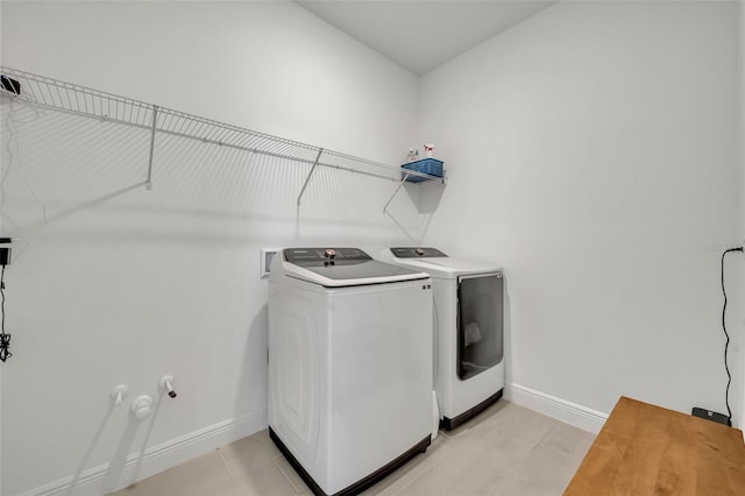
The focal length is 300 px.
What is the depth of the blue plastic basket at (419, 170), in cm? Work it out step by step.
Edge pixels: (401, 174), (444, 166)
Actual size ~ 37.3 cm
Apparent size = sqrt((444 - 401)**2 + (174 - 166)**2) = 44 px
Distance = focal length * actual size / apparent size = 300 * 37.3 / 44 = 254.3 cm
